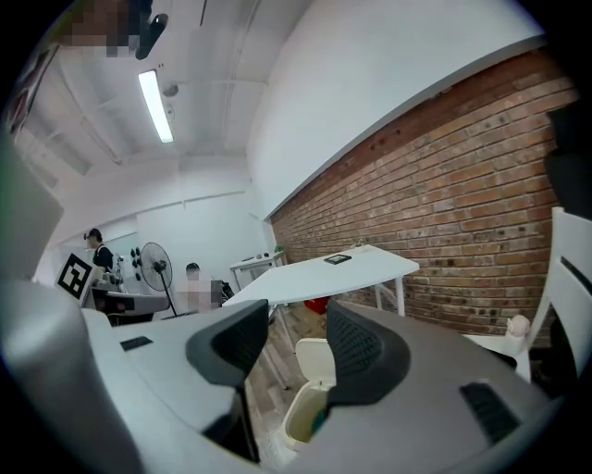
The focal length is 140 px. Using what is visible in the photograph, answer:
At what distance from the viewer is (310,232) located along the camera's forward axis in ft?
5.37

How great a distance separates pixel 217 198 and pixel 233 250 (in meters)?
1.10

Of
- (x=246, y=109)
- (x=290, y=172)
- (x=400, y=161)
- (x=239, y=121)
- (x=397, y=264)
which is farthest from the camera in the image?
(x=239, y=121)

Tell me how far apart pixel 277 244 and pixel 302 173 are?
1.84 metres

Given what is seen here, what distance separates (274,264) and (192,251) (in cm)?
165.2

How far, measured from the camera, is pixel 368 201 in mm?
882

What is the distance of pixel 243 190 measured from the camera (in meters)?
2.78

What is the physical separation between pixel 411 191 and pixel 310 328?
1.46 metres

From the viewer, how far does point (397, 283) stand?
49.3 centimetres

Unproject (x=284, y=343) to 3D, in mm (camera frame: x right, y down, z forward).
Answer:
(-119, 1045, 1115)

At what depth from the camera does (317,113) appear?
0.86 meters

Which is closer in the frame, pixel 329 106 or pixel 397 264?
pixel 397 264

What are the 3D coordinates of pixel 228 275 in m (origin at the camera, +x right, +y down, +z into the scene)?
(-1.311, 0.806, 2.448)

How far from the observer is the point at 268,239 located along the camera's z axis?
280.6 centimetres

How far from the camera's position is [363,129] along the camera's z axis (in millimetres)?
626

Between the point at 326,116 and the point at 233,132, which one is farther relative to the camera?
the point at 233,132

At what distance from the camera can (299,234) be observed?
1.89 metres
